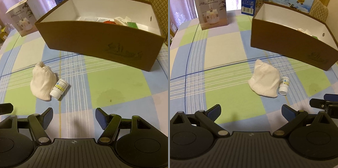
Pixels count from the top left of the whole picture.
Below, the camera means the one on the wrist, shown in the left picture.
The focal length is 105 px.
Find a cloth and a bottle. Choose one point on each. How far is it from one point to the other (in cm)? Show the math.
Cloth: pixel (42, 82), depth ≈ 24.7 cm
Bottle: pixel (59, 88), depth ≈ 24.1 cm
Offset across the image ≈ 4.6 cm
Depth offset = 24.7 − 24.1 = 0.6 cm
Distance = √(offset across the image² + depth offset²) = √(4.6² + 0.6²) = 4.6 cm
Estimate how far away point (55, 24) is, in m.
0.233
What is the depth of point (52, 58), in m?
0.332
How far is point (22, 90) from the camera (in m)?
0.303
